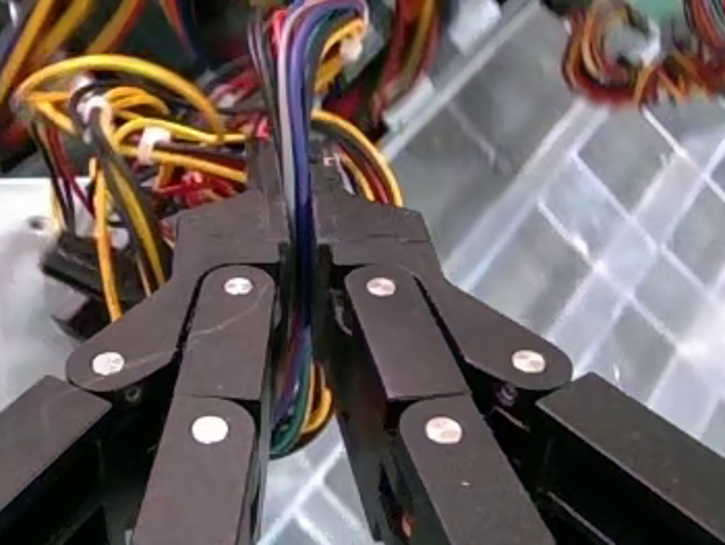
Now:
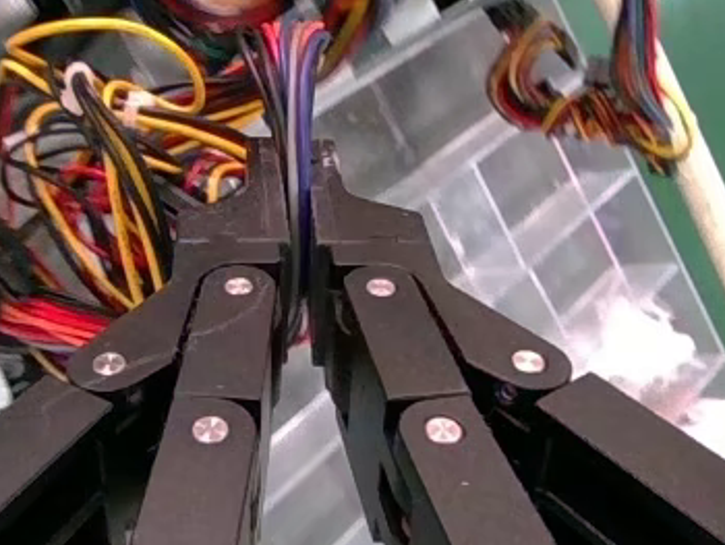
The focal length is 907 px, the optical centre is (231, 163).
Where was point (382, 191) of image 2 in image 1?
[487, 205]
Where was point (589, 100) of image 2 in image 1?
[674, 60]
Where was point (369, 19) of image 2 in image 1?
[438, 23]
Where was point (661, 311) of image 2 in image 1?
out of view
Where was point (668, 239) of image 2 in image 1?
out of view
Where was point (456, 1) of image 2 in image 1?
out of view
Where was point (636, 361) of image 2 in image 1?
out of view
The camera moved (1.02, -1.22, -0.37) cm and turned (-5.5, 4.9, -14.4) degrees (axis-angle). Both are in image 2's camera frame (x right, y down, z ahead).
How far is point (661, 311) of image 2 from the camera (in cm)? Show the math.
Match in image 1: out of view, so can't triangulate
Depth by eye ≈ 63.6 cm
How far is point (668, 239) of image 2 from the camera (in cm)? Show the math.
Match in image 1: out of view, so can't triangulate
Depth by eye ≈ 63.6 cm
